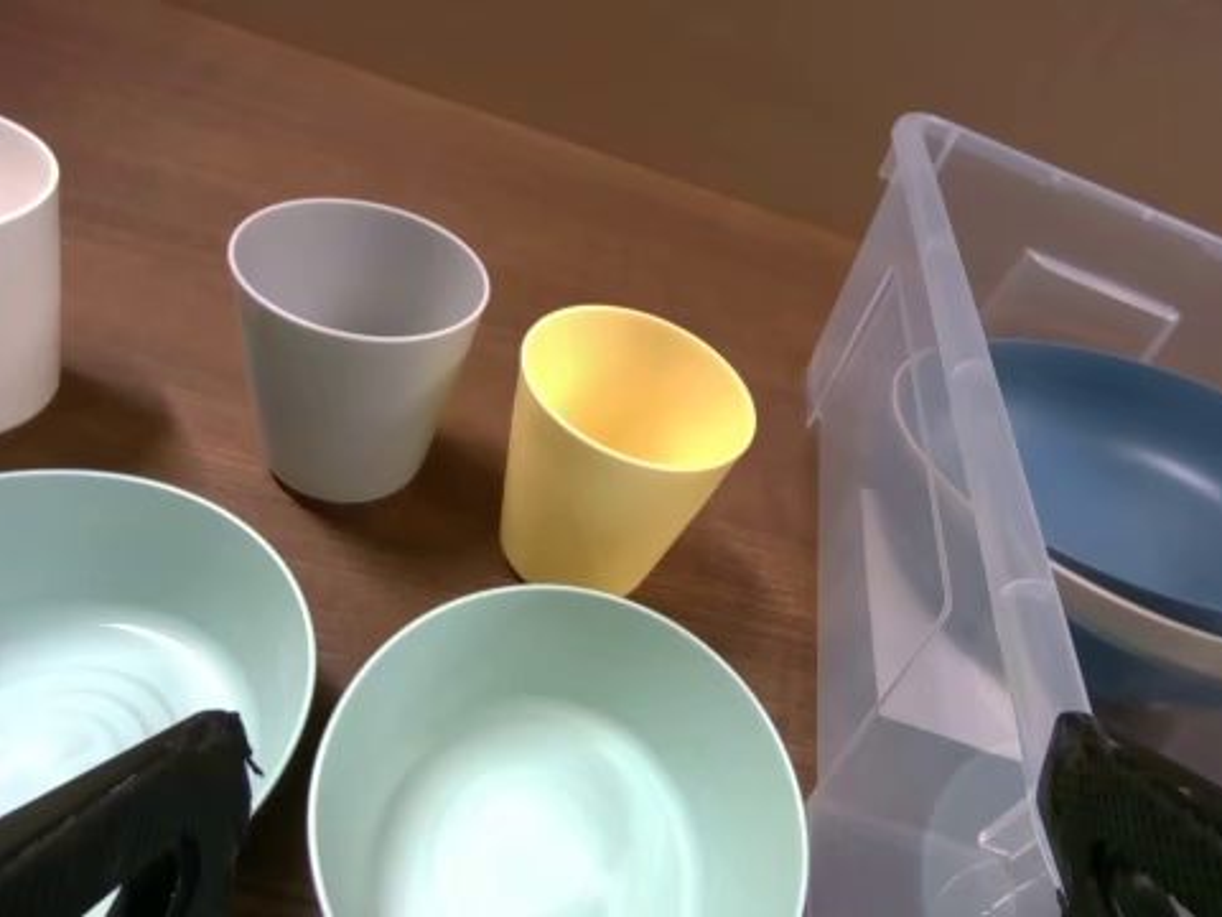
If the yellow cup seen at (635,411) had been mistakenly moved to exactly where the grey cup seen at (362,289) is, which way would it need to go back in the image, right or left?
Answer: Right
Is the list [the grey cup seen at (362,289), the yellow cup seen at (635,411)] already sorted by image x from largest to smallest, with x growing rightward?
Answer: No
